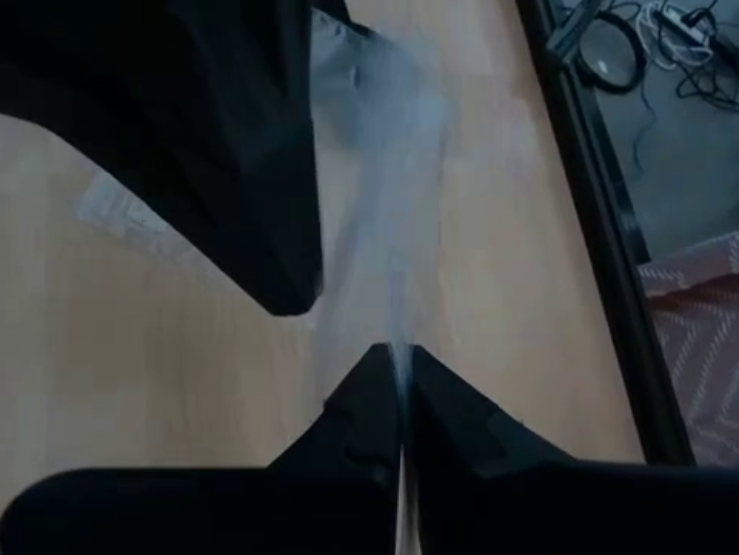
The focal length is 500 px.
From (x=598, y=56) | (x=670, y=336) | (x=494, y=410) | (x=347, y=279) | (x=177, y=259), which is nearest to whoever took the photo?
(x=494, y=410)

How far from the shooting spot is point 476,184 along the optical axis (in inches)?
13.78

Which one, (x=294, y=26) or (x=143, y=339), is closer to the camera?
(x=294, y=26)

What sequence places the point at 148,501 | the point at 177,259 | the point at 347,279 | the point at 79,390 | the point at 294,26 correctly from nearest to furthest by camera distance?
the point at 148,501
the point at 294,26
the point at 79,390
the point at 177,259
the point at 347,279

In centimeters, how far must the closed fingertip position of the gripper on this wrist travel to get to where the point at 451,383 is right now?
2.8

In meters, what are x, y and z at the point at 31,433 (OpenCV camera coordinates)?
(-0.150, 0.069, 0.212)

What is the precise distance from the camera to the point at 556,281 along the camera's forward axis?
13.88 inches

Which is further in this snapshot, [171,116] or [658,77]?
[658,77]

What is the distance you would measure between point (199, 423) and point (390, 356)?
0.178 m

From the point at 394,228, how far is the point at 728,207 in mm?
1785

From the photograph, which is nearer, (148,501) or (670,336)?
(148,501)

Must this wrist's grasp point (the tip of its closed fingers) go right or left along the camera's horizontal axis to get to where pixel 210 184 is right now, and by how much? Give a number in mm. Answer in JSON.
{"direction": "left", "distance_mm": 35}

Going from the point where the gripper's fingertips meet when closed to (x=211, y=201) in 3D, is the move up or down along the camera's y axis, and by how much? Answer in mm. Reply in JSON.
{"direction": "up", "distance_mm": 34}

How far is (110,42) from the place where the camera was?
0.254 ft

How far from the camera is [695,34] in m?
1.846

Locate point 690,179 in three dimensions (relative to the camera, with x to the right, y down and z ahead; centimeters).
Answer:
(101.9, -31.1, 163.8)

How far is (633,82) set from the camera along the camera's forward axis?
65.05 inches

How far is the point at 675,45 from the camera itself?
1813 millimetres

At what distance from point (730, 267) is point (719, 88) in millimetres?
1370

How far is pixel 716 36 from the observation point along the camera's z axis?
1912mm

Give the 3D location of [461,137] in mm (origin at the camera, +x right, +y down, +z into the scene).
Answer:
(64, -98, 357)

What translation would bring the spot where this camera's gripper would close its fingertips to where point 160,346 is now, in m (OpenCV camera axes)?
(-0.109, 0.015, 0.134)

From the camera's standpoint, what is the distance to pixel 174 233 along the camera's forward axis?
262 millimetres

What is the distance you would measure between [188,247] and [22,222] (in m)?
0.079

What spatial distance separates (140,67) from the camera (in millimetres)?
80

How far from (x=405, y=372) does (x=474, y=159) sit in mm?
293

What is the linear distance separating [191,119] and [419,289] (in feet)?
0.768
